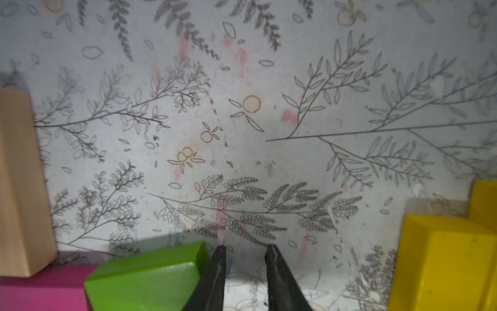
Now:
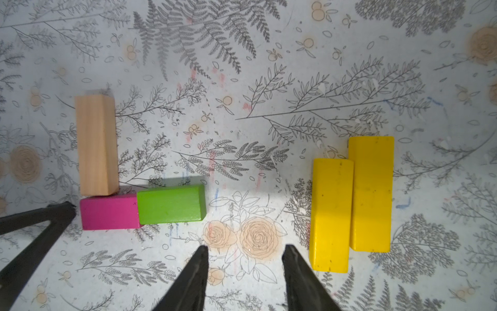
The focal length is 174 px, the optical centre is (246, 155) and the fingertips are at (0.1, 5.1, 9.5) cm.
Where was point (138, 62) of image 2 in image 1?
[70, 19]
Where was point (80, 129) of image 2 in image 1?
out of view
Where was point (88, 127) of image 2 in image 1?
out of view
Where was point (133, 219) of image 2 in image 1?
out of view
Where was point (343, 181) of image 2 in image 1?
[473, 269]
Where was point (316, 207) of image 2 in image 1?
[413, 307]
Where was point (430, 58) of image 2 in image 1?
out of view
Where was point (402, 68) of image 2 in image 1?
out of view
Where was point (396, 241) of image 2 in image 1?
out of view
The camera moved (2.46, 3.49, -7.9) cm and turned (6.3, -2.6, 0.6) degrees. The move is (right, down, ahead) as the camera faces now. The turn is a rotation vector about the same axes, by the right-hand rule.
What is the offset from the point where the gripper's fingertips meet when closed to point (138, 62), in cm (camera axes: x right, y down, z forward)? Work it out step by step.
Match in image 1: (70, 19)
Lens distortion: small
Without the rotation = (70, 19) rotated by (-6.3, 2.6, -0.6) degrees = (96, 54)
Shift in x = 96 - 138 = -42 px
Pixels from centre = 96 - 246 = -150 px
Depth = (focal length * move right - pixels from centre * move ahead) / shift = (174 * 2.46 - (-150) * (-7.9)) / (-42) = (428.04 - 1185) / (-42) = -756.96 / (-42) = 18.0 cm
Right of the camera ~ -11.1 cm
Down from the camera ~ -8.9 cm
From the fingertips = (right, down, depth) - fingertips = (-11.1, -8.9, 18.0) - (0.1, 5.1, 9.5) = (-11.2, -14.0, 8.5) cm
Between the fingers? no
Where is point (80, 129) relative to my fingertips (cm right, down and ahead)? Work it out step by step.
Match in image 1: out of view, so can't triangulate
Estimated depth ~ 16.8 cm
Right of the camera ~ -16.0 cm
Down from the camera ~ -2.3 cm
From the fingertips = (right, down, depth) - fingertips = (-16.0, -2.3, 16.8) - (0.1, 5.1, 9.5) = (-16.1, -7.4, 7.3) cm
Between the fingers? no
